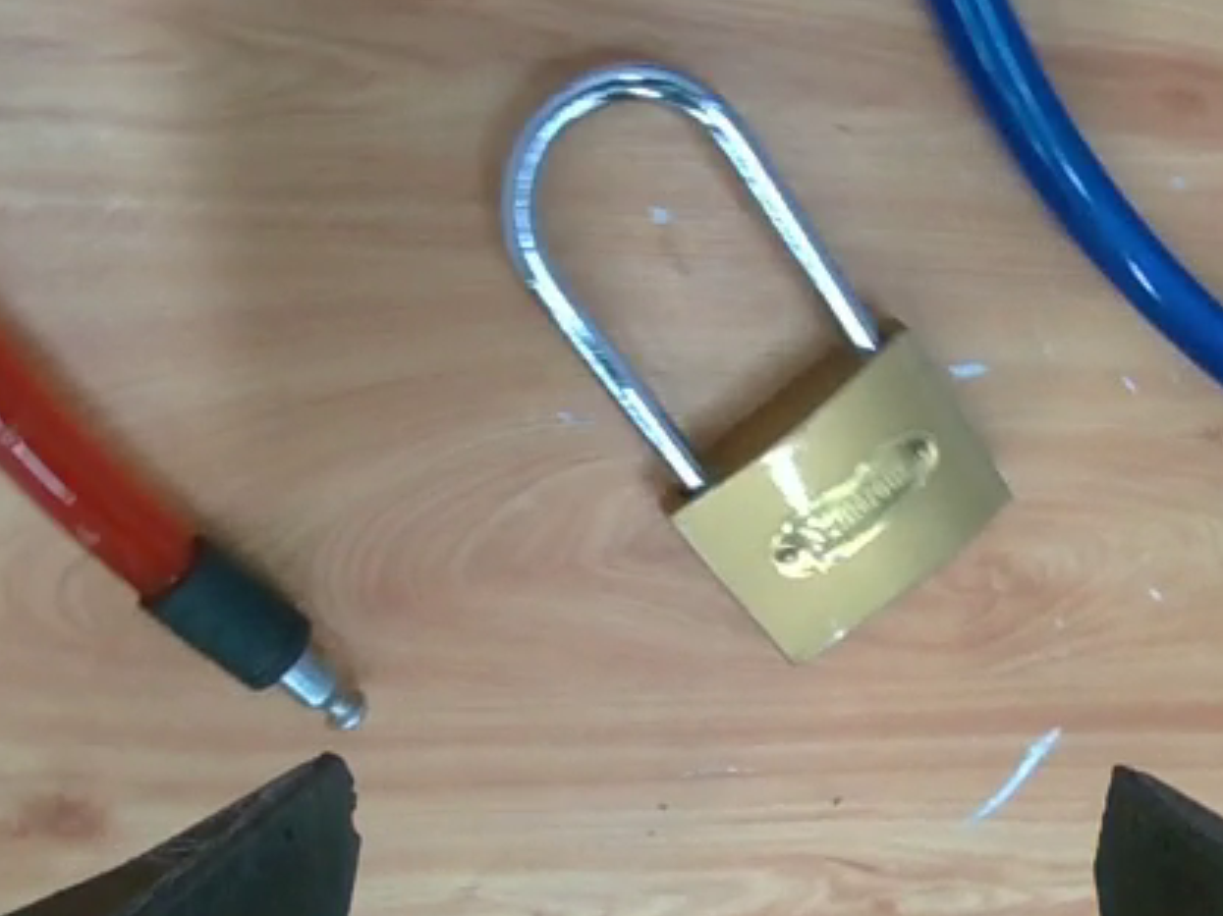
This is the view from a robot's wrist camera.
[INFO] width of the brass padlock: 47 millimeters
[INFO] the brass padlock max extent: 116 millimeters
[INFO] the brass padlock depth value: 253 millimeters
[INFO] the shackle z-depth: 208 millimeters
